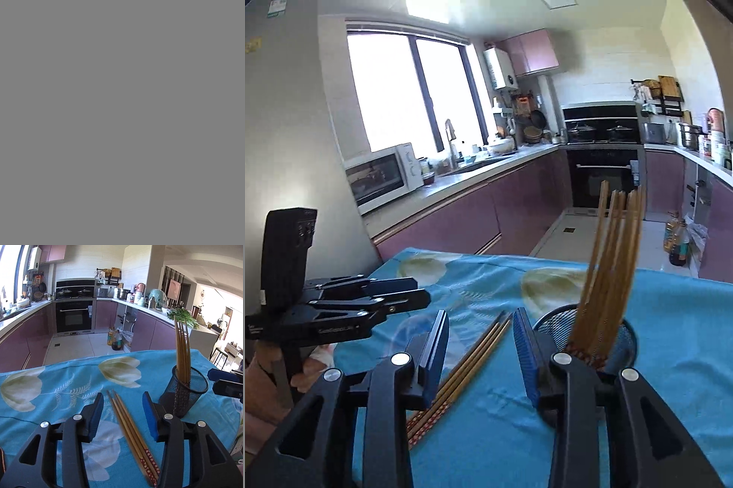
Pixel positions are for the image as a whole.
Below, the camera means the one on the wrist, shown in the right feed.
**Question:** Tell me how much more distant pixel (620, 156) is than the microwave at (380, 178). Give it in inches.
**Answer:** 38.8

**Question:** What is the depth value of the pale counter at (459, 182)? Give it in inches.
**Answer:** 40.4

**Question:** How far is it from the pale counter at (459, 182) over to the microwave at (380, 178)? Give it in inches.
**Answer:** 14.1

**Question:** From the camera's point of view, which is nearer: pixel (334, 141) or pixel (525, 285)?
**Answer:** pixel (525, 285)

